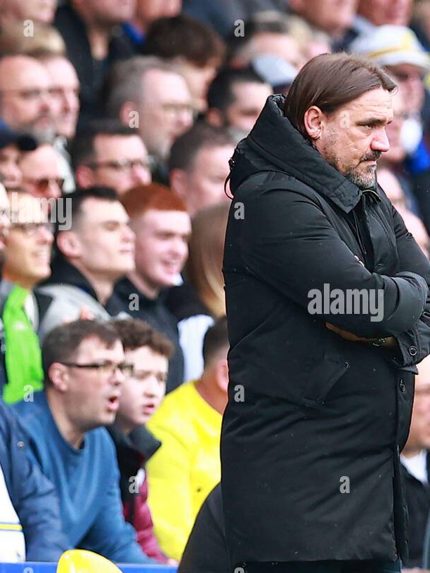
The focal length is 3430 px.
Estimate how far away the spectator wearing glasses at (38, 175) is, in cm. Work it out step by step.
Opposite edges: (44, 143), (45, 200)
Actual span ≈ 20.8 cm
Span in pixels = √((45 − 44)² + (200 − 143)²) = 57 px
Depth = focal length × actual span / span in pixels = 3430 × 20.8 / 57 = 1251.6 cm
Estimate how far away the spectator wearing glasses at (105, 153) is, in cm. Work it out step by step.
Opposite edges: (70, 157), (149, 157)
Actual span ≈ 30.6 cm
Span in pixels = 149 − 70 = 79 px
Depth = focal length × actual span / span in pixels = 3430 × 30.6 / 79 = 1328.6 cm
